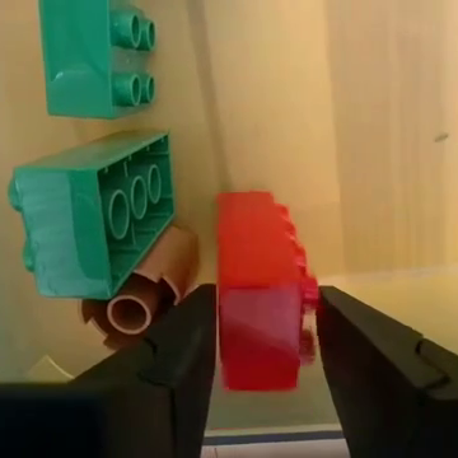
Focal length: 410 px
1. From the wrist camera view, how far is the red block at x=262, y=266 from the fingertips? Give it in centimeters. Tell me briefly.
The gap between the jaw tips and the red block at x=262, y=266 is about 1.7 cm.
